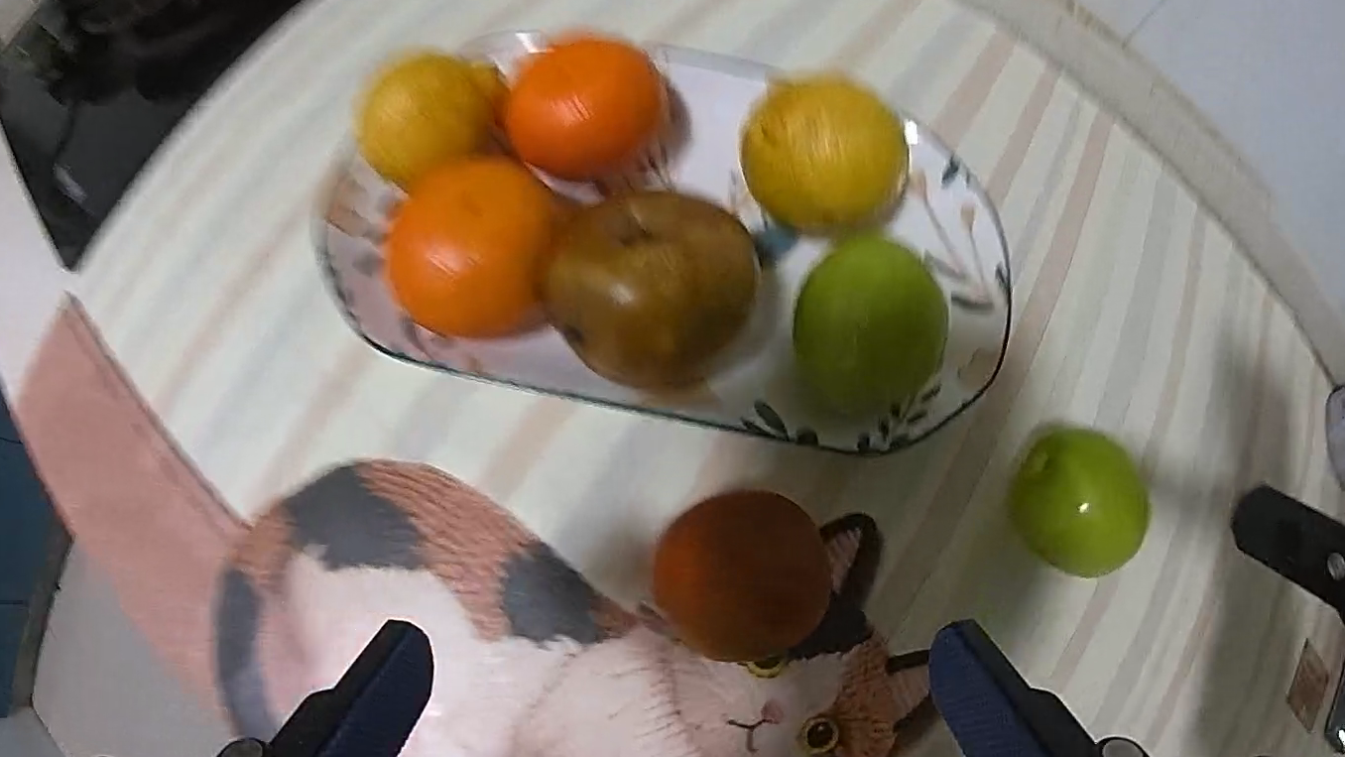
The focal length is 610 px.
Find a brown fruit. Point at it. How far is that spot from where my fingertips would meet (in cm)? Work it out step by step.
Where the fingertips would meet: pixel (676, 605), depth ≈ 13.1 cm
Brown fruit: pixel (742, 576), depth ≈ 16.7 cm
Ahead = object depth − fingertip depth = 16.7 − 13.1 = 3.6 cm
Right of the fingertips ≈ 1.8 cm
Down from the fingertips ≈ 0.1 cm
Total distance = √(ahead² + right² + down²) = √(3.6² + 1.8² + 0.1²) = 4.0 cm
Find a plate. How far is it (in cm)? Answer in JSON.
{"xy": [946, 218], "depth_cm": 22.8}
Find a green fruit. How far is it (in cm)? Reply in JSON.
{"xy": [869, 312], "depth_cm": 17.7}
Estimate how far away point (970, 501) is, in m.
0.227
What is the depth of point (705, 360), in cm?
18.1
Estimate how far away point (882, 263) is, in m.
0.179
